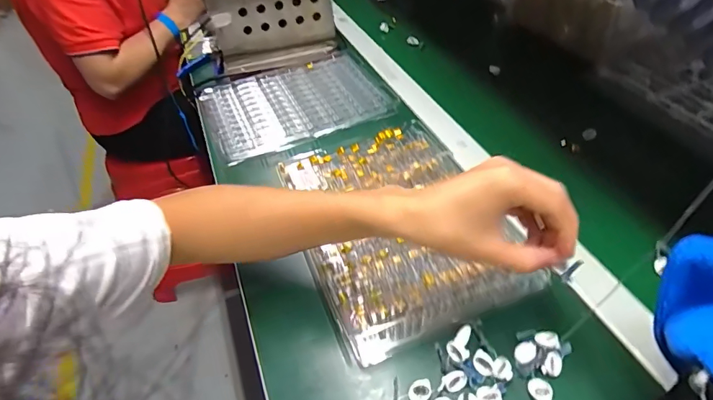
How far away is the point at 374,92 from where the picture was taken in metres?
0.691

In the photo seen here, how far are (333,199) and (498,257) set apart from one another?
0.138m

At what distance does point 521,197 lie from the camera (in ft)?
1.046

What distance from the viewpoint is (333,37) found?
836mm

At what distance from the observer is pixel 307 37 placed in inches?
33.42

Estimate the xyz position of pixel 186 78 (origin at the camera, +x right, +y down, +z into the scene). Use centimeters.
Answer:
(-31.0, -22.1, 81.0)

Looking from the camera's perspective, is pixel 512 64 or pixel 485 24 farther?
pixel 485 24

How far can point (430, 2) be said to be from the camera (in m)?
1.235

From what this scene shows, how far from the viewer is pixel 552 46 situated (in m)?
0.838

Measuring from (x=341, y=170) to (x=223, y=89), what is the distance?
1.038 ft

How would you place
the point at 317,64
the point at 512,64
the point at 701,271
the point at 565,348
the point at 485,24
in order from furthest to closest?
the point at 485,24 > the point at 512,64 > the point at 317,64 > the point at 565,348 > the point at 701,271

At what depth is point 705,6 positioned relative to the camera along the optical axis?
1.016 ft

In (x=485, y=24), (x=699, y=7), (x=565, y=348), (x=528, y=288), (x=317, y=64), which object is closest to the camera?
(x=699, y=7)

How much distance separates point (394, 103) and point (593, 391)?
0.438m

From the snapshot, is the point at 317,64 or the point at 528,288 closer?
the point at 528,288

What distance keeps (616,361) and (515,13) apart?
0.675 m

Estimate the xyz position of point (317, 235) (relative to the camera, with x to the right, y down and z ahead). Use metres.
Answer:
(-0.034, 0.031, 0.388)

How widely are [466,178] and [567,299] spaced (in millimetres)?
154

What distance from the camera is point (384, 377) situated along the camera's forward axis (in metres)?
0.379

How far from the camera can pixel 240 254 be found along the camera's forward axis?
16.32 inches

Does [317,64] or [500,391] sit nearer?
[500,391]

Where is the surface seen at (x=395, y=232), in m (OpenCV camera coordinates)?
(0.030, 0.026, 0.350)

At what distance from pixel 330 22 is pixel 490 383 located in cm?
68.2
